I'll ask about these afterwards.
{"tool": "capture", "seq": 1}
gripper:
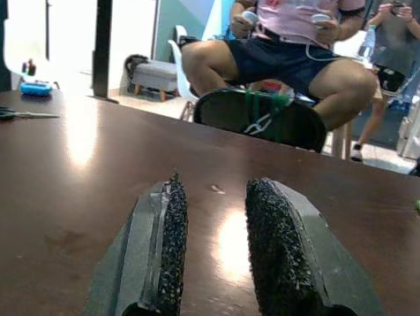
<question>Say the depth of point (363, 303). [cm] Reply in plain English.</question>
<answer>About 7 cm.</answer>
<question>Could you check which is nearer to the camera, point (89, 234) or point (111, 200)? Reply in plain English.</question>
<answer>Point (89, 234) is the nearer one.</answer>
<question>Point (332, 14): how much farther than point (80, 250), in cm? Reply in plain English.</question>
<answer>by 105 cm</answer>
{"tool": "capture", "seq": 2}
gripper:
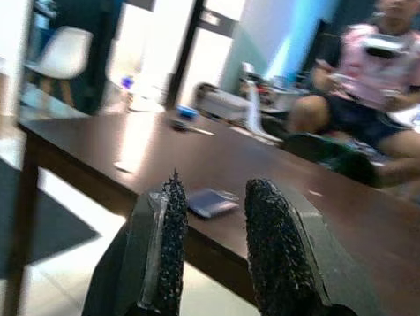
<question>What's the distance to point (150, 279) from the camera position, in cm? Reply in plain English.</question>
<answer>Estimated at 7 cm.</answer>
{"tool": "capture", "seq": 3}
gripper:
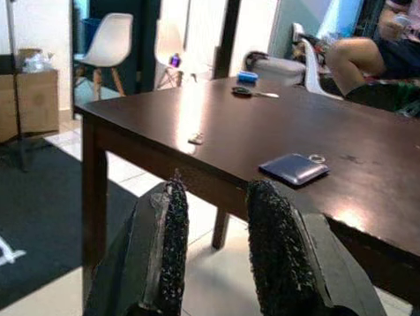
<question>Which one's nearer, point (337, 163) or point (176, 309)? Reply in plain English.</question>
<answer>Point (176, 309) sits closer.</answer>
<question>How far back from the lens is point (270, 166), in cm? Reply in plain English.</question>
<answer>I'd estimate 53 cm.</answer>
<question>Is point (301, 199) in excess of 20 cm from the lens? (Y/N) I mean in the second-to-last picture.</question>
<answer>N</answer>
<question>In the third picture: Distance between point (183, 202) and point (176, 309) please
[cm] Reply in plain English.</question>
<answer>3 cm or so.</answer>
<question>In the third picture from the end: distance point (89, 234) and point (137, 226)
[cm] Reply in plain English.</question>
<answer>Looks like 30 cm.</answer>
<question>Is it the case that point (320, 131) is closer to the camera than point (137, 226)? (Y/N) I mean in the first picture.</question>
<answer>N</answer>
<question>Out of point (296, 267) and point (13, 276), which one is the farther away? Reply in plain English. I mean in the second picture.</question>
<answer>I think point (13, 276).</answer>
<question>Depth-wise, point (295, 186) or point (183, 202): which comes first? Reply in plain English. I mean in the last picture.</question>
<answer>Should be point (183, 202).</answer>
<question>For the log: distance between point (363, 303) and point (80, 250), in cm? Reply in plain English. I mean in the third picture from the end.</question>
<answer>That's roughly 31 cm.</answer>
